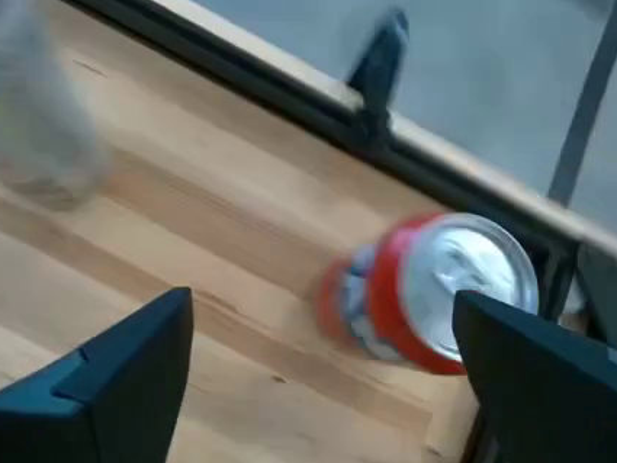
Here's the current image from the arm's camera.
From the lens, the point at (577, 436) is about 7 centimeters away.
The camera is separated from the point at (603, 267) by 31 centimeters.
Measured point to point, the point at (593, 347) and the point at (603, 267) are 28 centimeters apart.
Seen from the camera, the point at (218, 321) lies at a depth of 27 centimeters.
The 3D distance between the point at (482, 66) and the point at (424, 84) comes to 18 centimeters.
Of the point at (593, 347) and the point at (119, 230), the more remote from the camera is the point at (119, 230).
